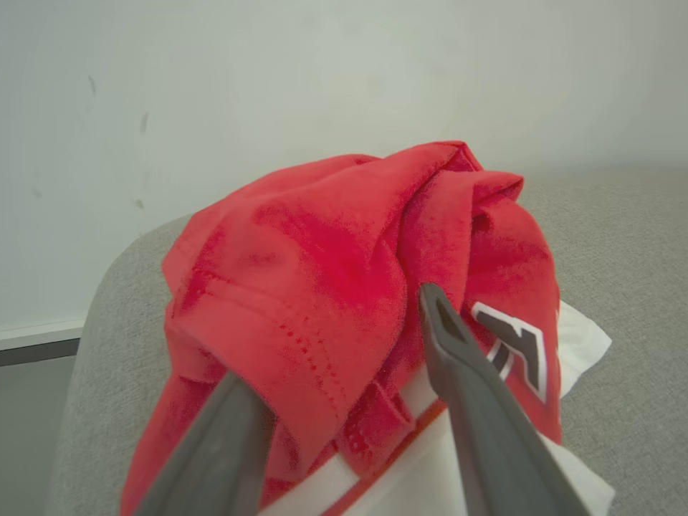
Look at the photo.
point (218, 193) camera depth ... 40.6cm
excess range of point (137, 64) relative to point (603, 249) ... 11.7cm
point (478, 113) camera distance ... 38.7cm
